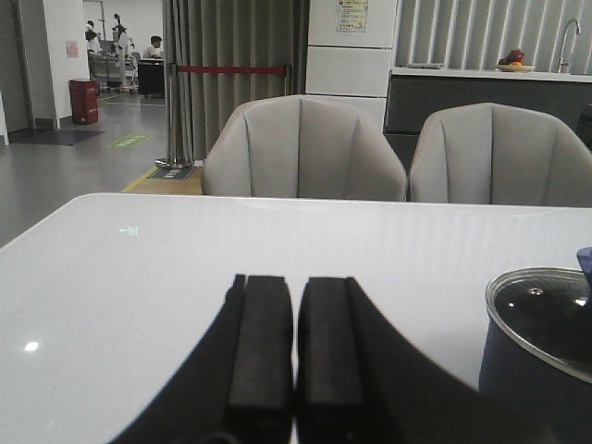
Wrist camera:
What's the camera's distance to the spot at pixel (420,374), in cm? 8.1 centimetres.
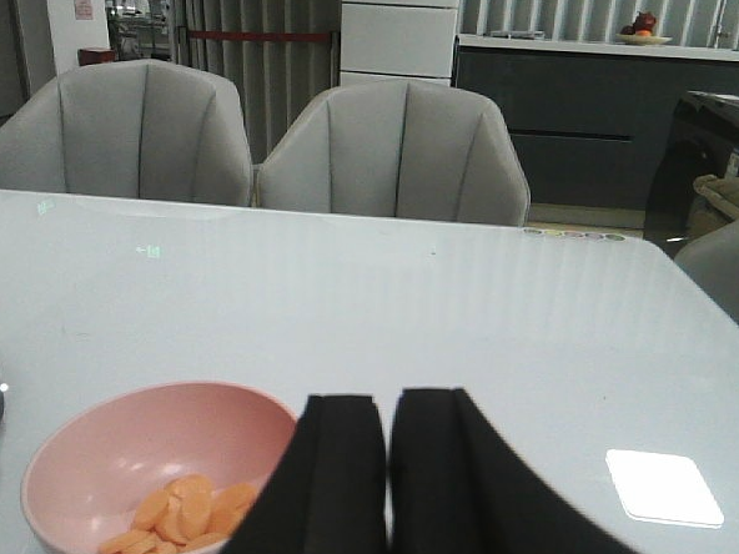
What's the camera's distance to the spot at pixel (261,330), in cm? 56.1 centimetres.
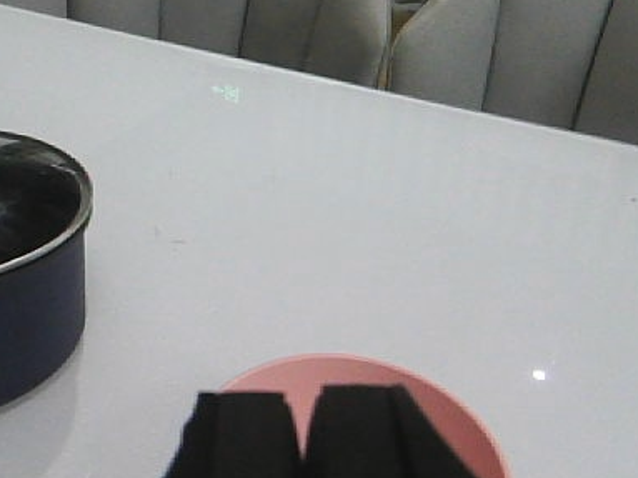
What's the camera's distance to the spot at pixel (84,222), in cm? 42.8 centimetres.
